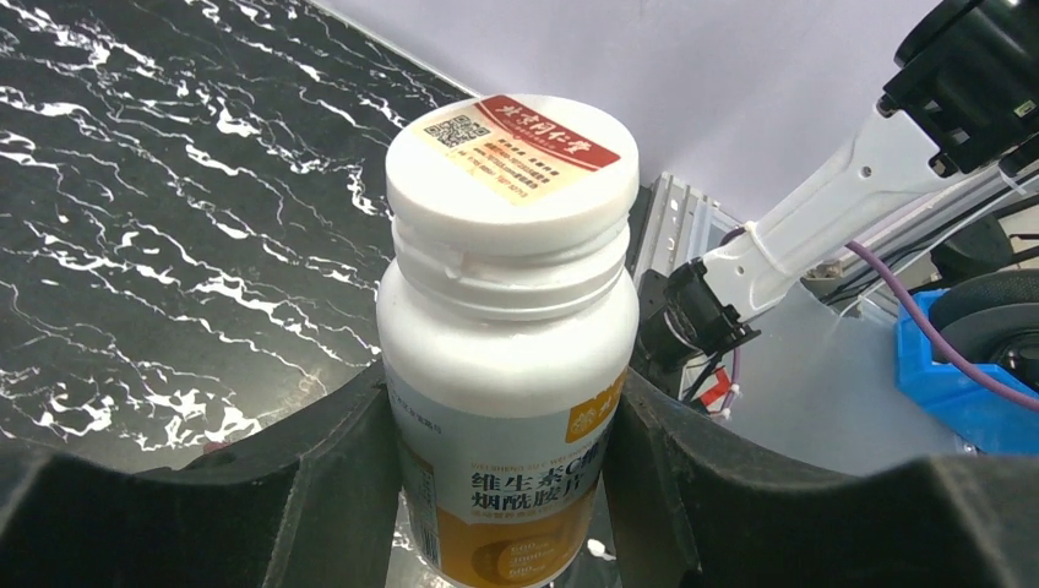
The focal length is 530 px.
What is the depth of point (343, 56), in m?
0.639
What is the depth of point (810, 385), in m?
0.656
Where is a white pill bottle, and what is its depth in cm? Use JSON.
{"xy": [506, 315], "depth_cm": 7.8}
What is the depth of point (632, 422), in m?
0.102
